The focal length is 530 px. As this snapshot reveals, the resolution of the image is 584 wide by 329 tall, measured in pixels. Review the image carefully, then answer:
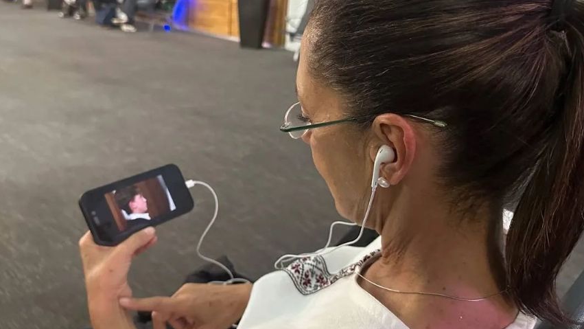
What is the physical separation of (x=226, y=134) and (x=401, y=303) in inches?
89.3

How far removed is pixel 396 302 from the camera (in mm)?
621

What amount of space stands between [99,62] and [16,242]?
2.85m

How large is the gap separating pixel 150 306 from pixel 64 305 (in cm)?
73

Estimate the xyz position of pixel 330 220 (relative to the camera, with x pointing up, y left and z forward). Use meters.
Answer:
(-0.22, -0.15, 2.04)

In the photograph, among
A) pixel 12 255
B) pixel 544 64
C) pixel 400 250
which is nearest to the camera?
pixel 544 64

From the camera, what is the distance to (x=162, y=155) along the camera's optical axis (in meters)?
2.48

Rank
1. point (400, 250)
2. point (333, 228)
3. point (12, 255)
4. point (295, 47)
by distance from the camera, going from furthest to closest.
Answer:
1. point (295, 47)
2. point (333, 228)
3. point (12, 255)
4. point (400, 250)

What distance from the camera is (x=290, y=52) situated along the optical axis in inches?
211

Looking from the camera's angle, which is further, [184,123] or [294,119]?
[184,123]

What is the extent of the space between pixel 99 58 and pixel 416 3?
4.38m

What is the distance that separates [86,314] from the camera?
1.48m

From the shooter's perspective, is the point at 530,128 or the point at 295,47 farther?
the point at 295,47

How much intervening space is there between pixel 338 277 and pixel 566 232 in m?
0.32

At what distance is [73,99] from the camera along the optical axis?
10.7 ft

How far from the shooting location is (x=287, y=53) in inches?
209

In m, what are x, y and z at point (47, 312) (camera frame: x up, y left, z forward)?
(-0.41, 0.68, 1.47)

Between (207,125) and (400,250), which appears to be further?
(207,125)

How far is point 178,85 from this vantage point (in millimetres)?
3731

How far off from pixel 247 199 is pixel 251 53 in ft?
10.9

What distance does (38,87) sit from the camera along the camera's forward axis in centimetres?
348

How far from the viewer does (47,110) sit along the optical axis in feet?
9.98

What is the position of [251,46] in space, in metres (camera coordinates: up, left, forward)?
(1.22, 0.42, 5.48)
